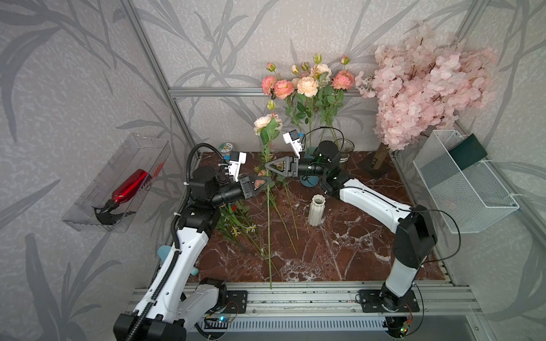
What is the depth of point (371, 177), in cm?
111.7
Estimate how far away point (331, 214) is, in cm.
98.1
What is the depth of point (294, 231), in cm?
92.6
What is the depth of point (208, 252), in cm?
87.1
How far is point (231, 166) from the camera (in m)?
0.62
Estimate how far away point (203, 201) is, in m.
0.54
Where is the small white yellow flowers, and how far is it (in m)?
(233, 232), 0.854 m
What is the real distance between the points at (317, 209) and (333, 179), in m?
0.24
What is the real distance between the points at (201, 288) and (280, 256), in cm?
32.9
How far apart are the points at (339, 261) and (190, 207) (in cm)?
61.6
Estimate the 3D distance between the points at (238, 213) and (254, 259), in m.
0.22
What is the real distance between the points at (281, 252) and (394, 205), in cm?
52.5
